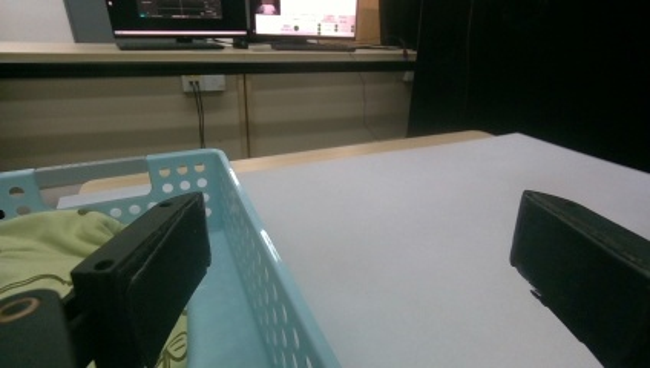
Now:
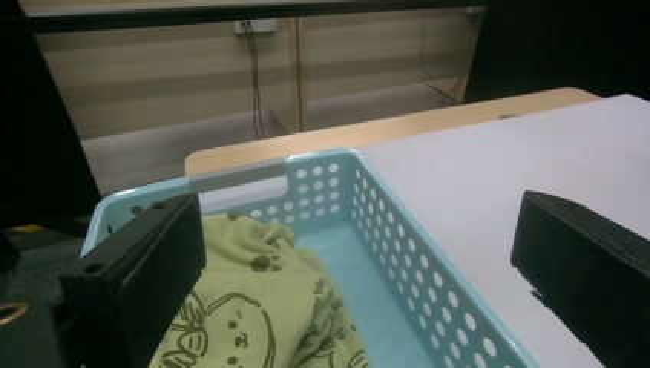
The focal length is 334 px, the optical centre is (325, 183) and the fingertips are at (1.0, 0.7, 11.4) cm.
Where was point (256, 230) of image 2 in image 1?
[109, 227]
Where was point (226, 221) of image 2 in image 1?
[74, 216]
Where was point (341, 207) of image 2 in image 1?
[213, 211]
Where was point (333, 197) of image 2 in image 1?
[202, 199]
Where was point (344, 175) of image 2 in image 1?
[212, 176]
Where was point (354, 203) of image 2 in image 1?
[222, 205]
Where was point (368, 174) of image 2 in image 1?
[225, 171]
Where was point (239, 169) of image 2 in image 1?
[95, 163]
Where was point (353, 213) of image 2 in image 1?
[223, 218]
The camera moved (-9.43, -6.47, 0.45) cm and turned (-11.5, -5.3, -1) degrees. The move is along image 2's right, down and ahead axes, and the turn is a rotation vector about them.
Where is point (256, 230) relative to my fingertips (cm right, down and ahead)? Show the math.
Same point in image 1: (109, 227)
Lens distortion: small
Corrected for the turn = (109, 227) rotated by (11.5, 5.3, 1) degrees = (151, 156)
Disparity in x = 151 - 256 = -105 px
Pixels from centre = 151 - 325 = -174 px
Depth = (focal length × move right - pixels from centre × move ahead) / disparity = (334 × (-9.43) - (-174) × 0.45) / (-105) = (-3149.62 - (-78.3)) / (-105) = -3071.32 / (-105) = 29.3 cm
Right of the camera = (x - centre x) × depth / focal length = (256 - 325) × 29.3 / 334 = -6.1 cm
Down from the camera = (y - centre y) × depth / focal length = (230 - 183) × 29.3 / 334 = 4.1 cm
From the fingertips = (right, down, depth) - fingertips = (-6.1, 4.1, 29.3) - (1.0, 0.7, 11.4) = (-7.1, 3.4, 17.9) cm
If I closed now, would that point be between the fingertips? no
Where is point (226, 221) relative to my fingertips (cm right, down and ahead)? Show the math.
Same point in image 1: (74, 216)
Lens distortion: small
Corrected for the turn = (74, 216) rotated by (11.5, 5.3, 1) degrees = (119, 145)
Disparity in x = 119 - 226 = -107 px
Pixels from centre = 119 - 325 = -206 px
Depth = (focal length × move right - pixels from centre × move ahead) / disparity = (334 × (-9.43) - (-206) × 0.45) / (-107) = (-3149.62 - (-92.7)) / (-107) = -3056.92 / (-107) = 28.6 cm
Right of the camera = (x - centre x) × depth / focal length = (226 - 325) × 28.6 / 334 = -8.5 cm
Down from the camera = (y - centre y) × depth / focal length = (221 - 183) × 28.6 / 334 = 3.3 cm
From the fingertips = (right, down, depth) - fingertips = (-8.5, 3.3, 28.6) - (1.0, 0.7, 11.4) = (-9.5, 2.6, 17.2) cm
If I closed now, would that point be between the fingertips? no
